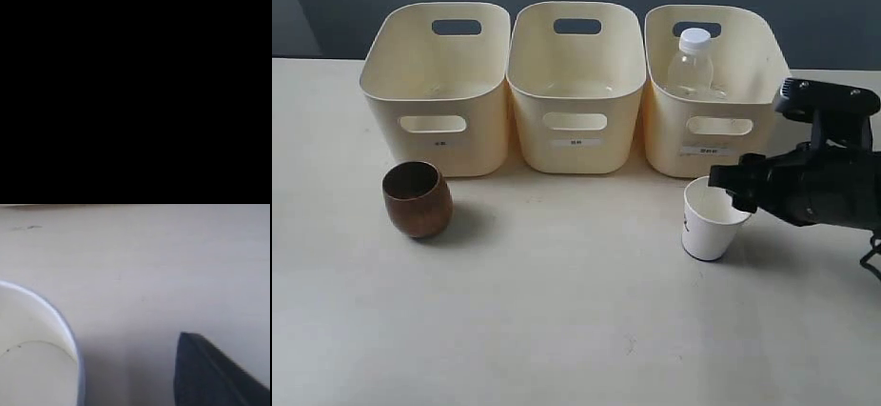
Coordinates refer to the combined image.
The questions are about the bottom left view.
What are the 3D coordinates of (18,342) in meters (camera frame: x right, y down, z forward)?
(-0.064, 0.020, 0.223)

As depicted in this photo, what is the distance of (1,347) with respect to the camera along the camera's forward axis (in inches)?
8.67

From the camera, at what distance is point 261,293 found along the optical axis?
0.231 metres

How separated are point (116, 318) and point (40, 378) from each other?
51 mm

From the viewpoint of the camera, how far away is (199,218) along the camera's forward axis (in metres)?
0.243

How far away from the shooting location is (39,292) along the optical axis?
0.233 m

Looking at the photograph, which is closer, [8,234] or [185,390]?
[185,390]

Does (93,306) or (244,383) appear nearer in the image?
(244,383)

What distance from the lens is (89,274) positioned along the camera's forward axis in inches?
9.27

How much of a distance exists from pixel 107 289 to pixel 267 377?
0.301 feet

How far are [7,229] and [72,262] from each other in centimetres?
4.8

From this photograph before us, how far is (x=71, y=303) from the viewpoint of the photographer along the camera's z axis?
231 millimetres

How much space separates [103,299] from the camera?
0.231 m

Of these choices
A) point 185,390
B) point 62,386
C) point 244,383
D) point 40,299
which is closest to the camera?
point 244,383

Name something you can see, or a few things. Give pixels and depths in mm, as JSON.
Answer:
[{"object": "paper cup", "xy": [32, 390], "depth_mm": 219}]

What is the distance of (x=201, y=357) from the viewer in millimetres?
105

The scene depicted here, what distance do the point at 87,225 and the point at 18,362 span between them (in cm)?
8.8

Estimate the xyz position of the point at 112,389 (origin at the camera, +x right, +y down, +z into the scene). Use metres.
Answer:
(-0.012, 0.043, 0.219)
